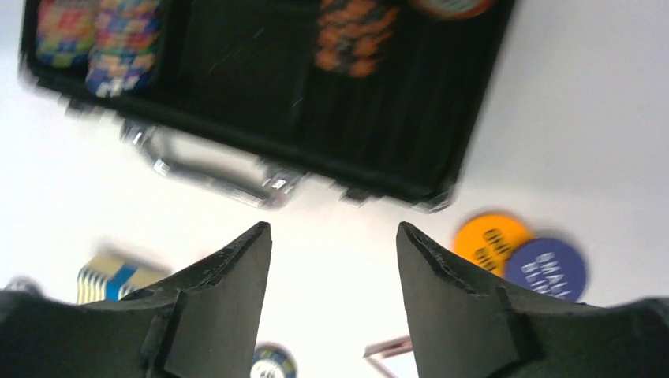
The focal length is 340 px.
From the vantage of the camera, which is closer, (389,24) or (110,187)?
(389,24)

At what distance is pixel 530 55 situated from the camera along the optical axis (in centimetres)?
19.3

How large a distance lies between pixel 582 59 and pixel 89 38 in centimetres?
30.1

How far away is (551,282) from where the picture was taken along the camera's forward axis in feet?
0.648

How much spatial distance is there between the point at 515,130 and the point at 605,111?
0.047 meters

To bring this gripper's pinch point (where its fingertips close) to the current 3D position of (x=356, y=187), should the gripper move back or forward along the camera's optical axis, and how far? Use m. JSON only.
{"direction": "forward", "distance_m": 0.038}

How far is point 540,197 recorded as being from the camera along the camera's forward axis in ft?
0.656

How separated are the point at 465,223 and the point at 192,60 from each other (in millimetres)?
212

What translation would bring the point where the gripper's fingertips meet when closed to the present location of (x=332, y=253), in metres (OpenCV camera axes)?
(-0.002, 0.027, 0.084)

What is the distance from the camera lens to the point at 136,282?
25.4 centimetres

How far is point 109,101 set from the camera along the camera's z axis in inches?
8.39

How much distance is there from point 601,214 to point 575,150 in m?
0.040

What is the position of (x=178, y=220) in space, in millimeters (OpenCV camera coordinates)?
(-121, 24, 257)

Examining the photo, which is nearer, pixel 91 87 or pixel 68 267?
pixel 91 87

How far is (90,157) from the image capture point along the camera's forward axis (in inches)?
10.58

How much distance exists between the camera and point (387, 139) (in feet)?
0.623

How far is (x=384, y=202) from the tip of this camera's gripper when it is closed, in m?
0.079

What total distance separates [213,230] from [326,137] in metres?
0.119

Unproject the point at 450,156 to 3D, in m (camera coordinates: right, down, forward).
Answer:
(0.060, -0.017, 0.181)

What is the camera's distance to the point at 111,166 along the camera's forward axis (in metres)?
0.265

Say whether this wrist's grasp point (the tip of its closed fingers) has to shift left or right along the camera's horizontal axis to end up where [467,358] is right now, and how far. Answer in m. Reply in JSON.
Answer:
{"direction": "right", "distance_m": 0.028}

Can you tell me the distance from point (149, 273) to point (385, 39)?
9.43 inches

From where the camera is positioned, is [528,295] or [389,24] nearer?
[528,295]

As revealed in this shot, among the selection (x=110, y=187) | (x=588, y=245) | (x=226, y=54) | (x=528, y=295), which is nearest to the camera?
(x=528, y=295)

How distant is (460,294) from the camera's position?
74 mm

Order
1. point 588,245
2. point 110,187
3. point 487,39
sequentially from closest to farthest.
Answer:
point 487,39, point 588,245, point 110,187

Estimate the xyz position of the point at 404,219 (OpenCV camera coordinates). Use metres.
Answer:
(0.043, 0.019, 0.220)
